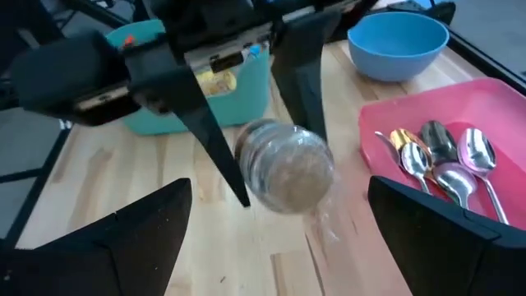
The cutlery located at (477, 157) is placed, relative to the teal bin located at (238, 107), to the right in this shot.
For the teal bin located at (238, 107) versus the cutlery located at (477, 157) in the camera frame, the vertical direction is up.
